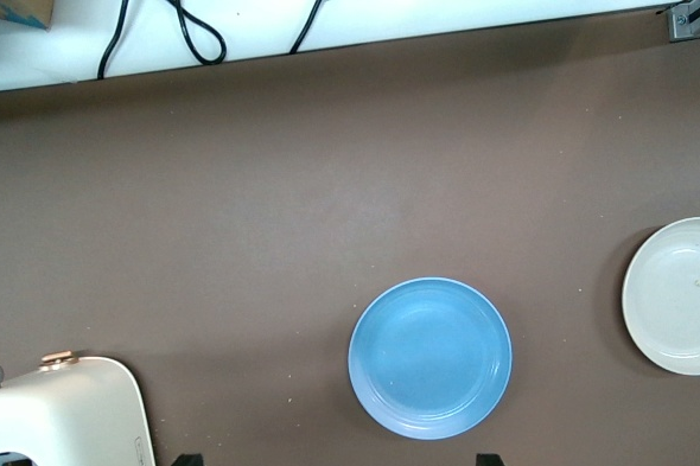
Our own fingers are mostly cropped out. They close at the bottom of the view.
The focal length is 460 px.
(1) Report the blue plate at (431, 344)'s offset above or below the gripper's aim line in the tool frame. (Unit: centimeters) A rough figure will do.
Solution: 4 cm down
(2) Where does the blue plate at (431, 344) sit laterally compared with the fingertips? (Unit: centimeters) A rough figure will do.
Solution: 8 cm to the right
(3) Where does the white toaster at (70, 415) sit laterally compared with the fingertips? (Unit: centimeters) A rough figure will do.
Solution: 27 cm to the left
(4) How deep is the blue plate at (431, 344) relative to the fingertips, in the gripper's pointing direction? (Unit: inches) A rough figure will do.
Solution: 16 in
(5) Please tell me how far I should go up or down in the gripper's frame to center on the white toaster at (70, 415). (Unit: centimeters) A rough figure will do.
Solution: 8 cm down
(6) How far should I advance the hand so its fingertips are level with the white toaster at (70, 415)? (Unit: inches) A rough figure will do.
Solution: 10 in
